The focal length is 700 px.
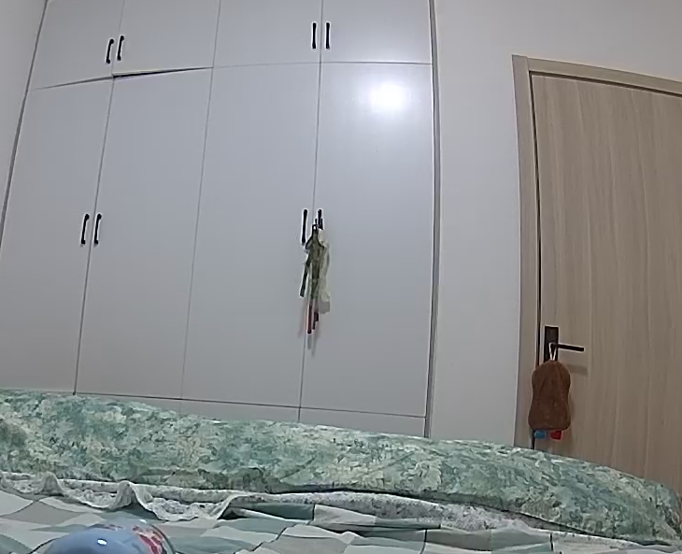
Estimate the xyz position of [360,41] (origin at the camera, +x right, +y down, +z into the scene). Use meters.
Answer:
(0.101, -0.935, 2.642)

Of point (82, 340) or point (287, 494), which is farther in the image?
point (82, 340)

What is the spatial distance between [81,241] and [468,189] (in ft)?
4.755

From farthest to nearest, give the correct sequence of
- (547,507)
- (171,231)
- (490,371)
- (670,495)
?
(171,231) > (490,371) > (670,495) > (547,507)

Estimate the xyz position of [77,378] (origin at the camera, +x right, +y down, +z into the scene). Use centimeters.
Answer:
(-97.1, 35.7, 241.8)

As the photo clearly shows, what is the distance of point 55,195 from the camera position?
2.622 meters

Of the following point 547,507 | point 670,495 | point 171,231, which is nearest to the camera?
point 547,507

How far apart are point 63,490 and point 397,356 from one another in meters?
1.453

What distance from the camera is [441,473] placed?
108.8 centimetres

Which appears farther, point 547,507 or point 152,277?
point 152,277

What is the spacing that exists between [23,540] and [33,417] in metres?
0.722

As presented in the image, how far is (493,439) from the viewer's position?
222.6 cm

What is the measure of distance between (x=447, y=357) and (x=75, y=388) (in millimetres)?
1345

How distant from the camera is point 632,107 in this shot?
8.143ft

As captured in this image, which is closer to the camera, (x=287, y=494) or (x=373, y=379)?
(x=287, y=494)

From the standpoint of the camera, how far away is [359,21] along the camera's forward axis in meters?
2.668

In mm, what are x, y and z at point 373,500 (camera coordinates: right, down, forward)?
(54, 342, 1037)

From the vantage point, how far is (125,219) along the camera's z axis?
100.51 inches

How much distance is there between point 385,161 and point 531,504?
1.653 metres

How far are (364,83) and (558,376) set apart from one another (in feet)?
4.151

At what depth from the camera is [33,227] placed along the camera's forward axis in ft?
8.522

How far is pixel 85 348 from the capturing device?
244.4cm

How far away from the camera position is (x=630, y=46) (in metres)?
2.553
